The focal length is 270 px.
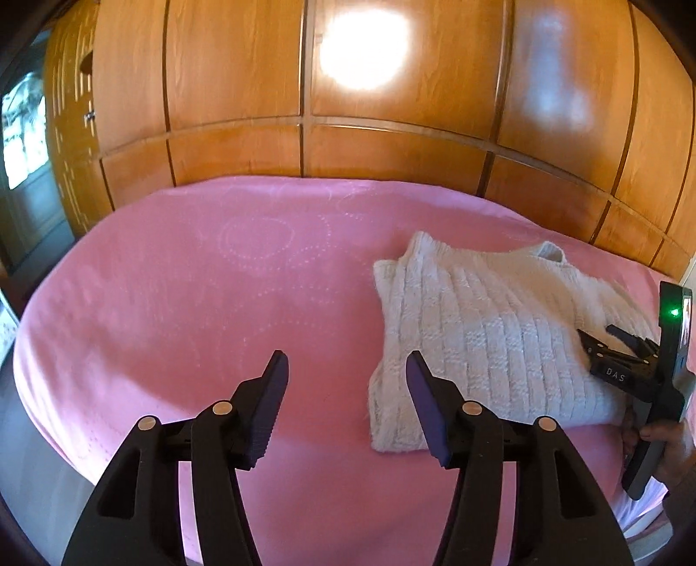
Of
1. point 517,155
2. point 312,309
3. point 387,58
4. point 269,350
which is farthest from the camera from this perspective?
point 517,155

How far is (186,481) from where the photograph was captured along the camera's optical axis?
12.9 centimetres

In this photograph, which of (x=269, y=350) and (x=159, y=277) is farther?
(x=159, y=277)

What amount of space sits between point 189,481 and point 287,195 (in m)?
0.446

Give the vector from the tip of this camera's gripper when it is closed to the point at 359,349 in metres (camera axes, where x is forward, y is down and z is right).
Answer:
(0.099, 0.016, 0.010)

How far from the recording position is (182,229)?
36.3 cm

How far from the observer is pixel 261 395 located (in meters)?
0.085

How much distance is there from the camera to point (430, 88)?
0.394 m

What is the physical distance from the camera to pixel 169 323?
0.763 ft

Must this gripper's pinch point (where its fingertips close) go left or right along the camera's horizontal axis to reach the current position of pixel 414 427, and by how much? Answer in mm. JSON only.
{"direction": "right", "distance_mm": 44}

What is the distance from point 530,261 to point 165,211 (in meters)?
0.593

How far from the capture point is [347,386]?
203 millimetres

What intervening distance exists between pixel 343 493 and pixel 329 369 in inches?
3.99

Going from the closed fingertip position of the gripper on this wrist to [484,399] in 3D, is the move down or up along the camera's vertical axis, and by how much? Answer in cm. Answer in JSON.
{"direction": "down", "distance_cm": 3.7}

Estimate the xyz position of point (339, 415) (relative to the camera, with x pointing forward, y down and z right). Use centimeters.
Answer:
(18.4, 9.1, -0.6)

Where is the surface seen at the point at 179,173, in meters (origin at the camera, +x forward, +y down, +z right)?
(0.570, -0.311, -0.448)

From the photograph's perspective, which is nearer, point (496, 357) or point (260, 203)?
point (496, 357)

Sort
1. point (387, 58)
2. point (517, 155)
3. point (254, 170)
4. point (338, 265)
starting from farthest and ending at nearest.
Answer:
point (254, 170), point (517, 155), point (387, 58), point (338, 265)

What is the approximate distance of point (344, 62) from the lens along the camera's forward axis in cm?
38.3

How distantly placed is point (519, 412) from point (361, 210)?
14.15 inches

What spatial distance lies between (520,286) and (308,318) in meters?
0.221

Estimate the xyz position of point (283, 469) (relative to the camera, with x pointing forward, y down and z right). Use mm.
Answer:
(148, 120, -43)

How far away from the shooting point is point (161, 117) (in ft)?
1.527

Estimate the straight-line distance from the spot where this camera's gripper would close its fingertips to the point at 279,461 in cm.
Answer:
9.6

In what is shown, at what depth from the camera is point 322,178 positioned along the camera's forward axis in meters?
0.554

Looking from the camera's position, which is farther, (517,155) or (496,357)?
(517,155)

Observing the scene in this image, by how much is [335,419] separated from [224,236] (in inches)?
11.51
